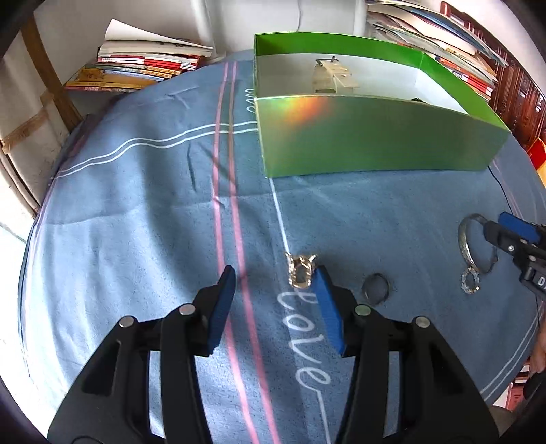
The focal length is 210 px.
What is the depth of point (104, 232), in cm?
15.5
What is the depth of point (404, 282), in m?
0.119
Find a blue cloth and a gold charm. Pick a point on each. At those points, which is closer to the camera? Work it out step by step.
Blue cloth: at (139, 224), depth ≈ 15.4 cm
Gold charm: at (294, 261), depth ≈ 13.1 cm
Compare the depths: 13.1 < 15.4
Answer: gold charm
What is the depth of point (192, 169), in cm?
18.2
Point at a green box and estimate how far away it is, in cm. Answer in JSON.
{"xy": [310, 133], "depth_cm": 12.6}
